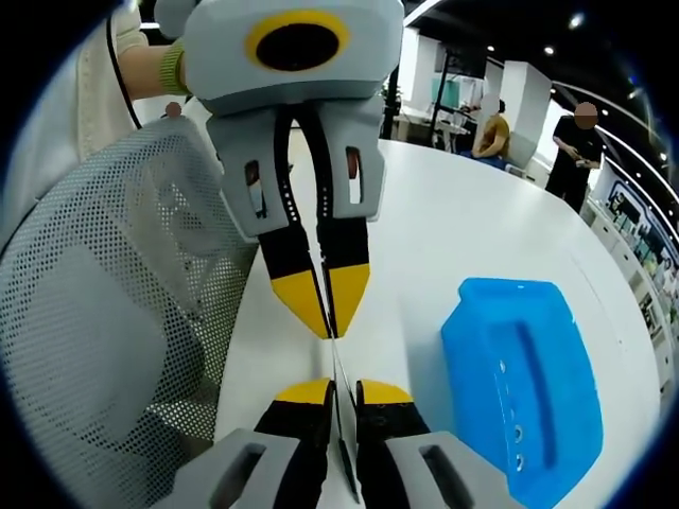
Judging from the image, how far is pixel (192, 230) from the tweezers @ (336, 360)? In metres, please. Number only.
0.149

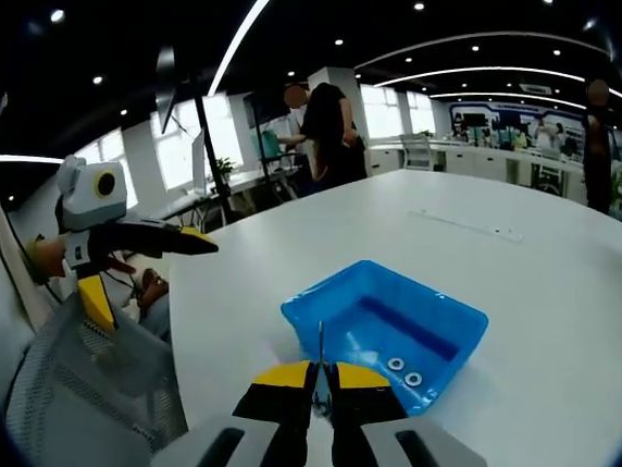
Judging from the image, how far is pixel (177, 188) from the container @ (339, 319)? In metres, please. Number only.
4.381

